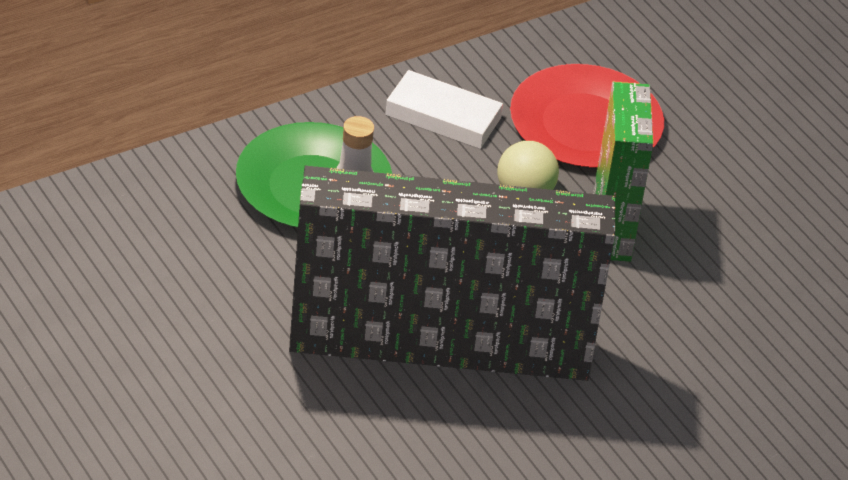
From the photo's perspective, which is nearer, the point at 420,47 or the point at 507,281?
the point at 507,281

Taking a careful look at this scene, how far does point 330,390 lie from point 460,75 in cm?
52.0

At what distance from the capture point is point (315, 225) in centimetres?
273.5

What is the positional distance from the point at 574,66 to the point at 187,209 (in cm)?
49.9

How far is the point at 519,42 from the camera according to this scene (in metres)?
3.248

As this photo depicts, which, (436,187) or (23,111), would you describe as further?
(23,111)

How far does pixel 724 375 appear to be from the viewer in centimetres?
288.9

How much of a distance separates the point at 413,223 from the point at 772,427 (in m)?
0.434

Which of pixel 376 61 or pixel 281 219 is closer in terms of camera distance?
pixel 281 219

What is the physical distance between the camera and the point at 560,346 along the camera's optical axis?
9.297 ft

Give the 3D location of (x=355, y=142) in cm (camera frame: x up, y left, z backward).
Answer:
(9.6, 6.8, -276.6)

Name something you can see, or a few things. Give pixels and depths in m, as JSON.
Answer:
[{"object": "ball", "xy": [528, 166], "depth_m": 3.006}]

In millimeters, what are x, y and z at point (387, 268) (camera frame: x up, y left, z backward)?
(-28, 36, -2771)

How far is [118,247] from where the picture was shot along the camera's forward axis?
2950mm

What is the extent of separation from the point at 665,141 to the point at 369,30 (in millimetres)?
1597

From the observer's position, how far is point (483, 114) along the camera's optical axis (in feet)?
10.224

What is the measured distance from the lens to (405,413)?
281.4cm

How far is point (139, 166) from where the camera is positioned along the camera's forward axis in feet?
9.981
